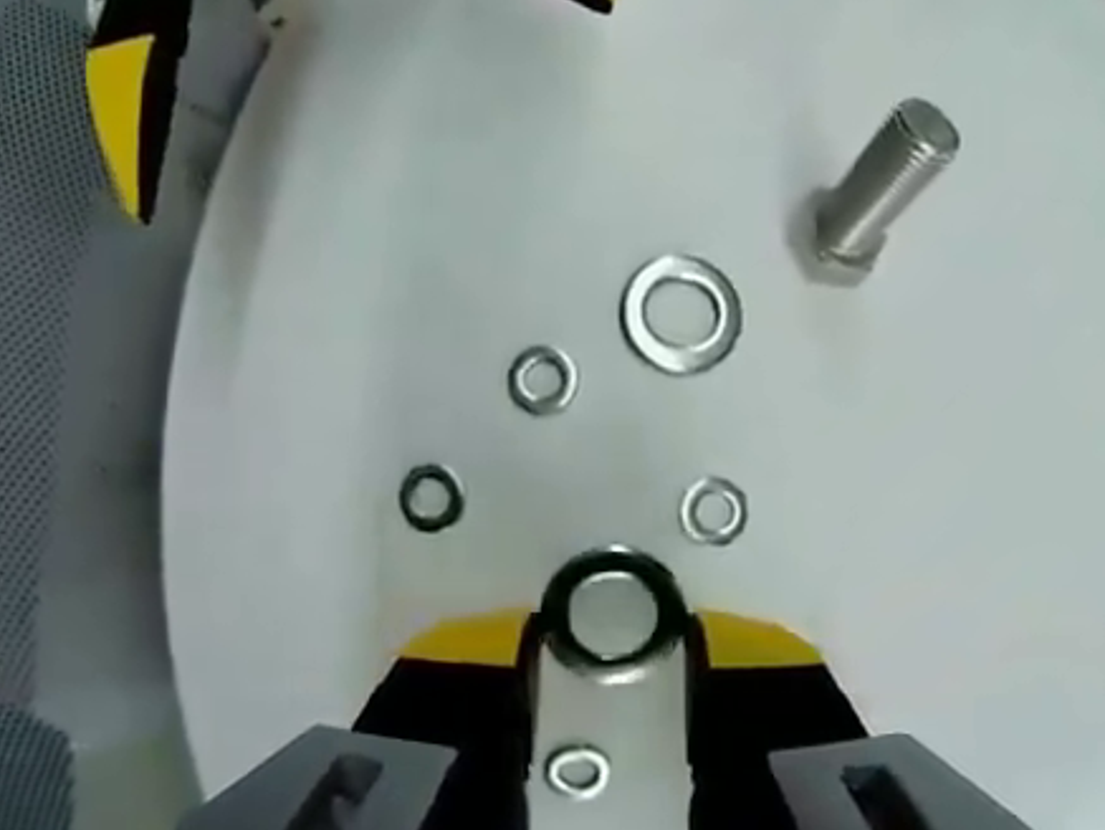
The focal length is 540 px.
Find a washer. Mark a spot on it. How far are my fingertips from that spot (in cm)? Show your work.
Where the fingertips would meet: pixel (605, 627), depth ~ 12.5 cm
Washer: pixel (668, 269), depth ~ 16.0 cm
Ahead = object depth - fingertip depth = 16.0 - 12.5 = 3.5 cm
Right of the fingertips ~ 2.0 cm
Down from the fingertips ~ -9.6 cm
Distance = sqrt(ahead**2 + right**2 + down**2) = sqrt(3.5**2 + 2.0**2 + (-9.6)**2) = 10.4 cm
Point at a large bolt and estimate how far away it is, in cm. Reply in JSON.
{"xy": [911, 148], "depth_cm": 9.9}
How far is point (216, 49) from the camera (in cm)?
16.5
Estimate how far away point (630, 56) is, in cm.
18.1
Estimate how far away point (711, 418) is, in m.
0.151
